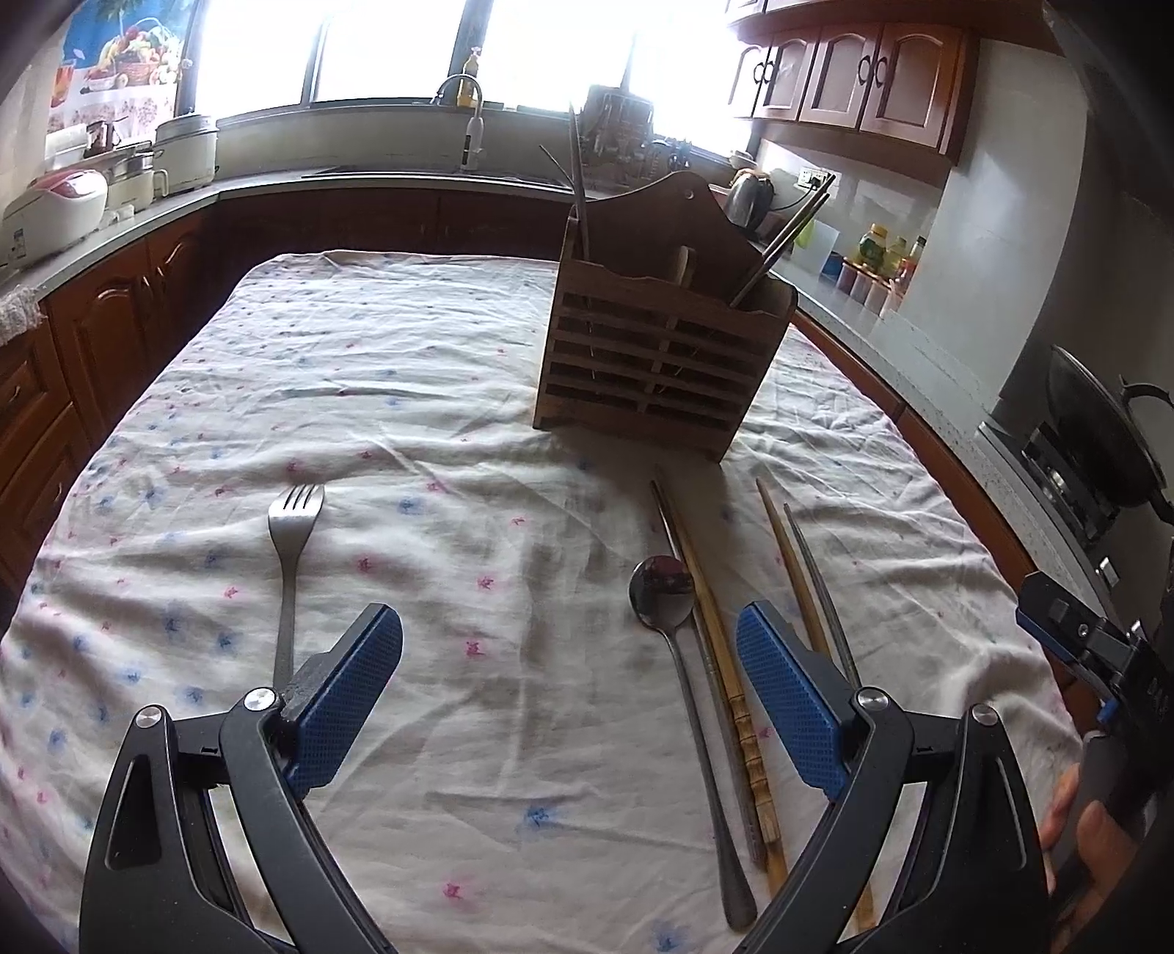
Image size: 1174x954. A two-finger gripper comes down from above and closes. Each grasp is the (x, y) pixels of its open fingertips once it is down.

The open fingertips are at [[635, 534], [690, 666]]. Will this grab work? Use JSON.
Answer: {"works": false, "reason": "slips"}

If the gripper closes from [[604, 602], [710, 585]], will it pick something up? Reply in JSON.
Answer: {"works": true}

